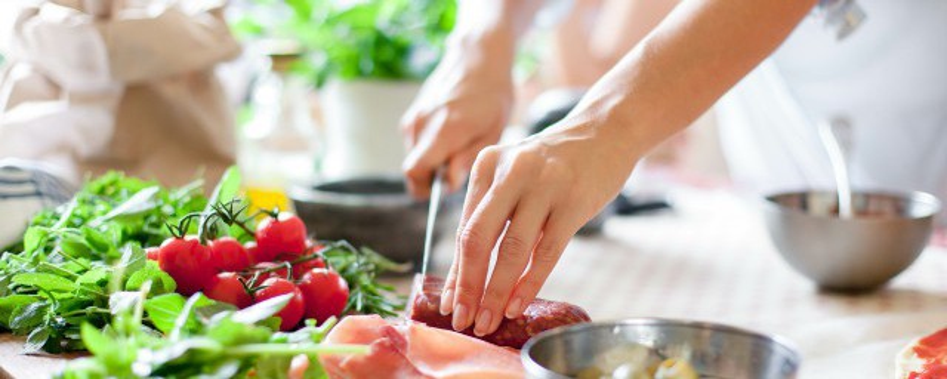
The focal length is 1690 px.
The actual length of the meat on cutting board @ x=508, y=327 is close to 0.13 m.
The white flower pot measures 0.12 m across.
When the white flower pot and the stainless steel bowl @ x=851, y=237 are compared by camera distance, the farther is the white flower pot.
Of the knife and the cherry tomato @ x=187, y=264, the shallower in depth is the cherry tomato.
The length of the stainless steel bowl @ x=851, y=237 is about 0.14 m.
